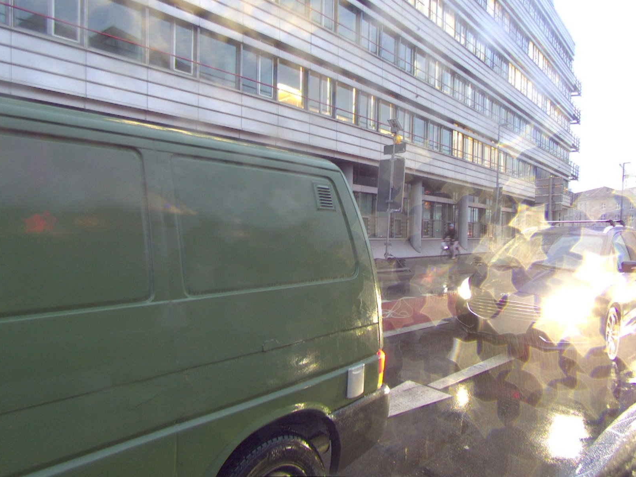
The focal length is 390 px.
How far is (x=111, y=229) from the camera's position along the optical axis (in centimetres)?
126

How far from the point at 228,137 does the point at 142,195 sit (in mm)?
453

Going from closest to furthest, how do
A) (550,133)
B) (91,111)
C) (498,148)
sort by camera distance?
(91,111), (498,148), (550,133)

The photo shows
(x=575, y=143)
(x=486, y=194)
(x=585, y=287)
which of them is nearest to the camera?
(x=585, y=287)

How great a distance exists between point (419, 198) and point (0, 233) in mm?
21518

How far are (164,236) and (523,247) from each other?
7.41 metres

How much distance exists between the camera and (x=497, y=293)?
16.9ft

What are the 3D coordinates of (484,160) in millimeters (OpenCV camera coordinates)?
(11065, -4982, 26690)

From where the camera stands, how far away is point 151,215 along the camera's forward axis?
123 cm

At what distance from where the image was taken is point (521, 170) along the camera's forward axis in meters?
31.7

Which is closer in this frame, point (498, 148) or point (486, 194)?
point (498, 148)

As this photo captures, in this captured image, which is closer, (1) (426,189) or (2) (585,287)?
(2) (585,287)

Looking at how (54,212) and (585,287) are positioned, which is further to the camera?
(585,287)

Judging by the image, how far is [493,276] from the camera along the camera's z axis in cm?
548

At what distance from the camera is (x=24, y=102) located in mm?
1162

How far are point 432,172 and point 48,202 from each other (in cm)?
2181

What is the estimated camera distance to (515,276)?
214 inches

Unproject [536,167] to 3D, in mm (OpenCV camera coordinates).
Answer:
(18970, -5905, 35084)

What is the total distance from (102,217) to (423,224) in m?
23.2

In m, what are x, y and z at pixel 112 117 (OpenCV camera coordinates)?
(-0.69, -0.39, 1.30)

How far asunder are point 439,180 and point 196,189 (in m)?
23.6

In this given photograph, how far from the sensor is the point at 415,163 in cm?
2002

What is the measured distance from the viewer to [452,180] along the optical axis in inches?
913
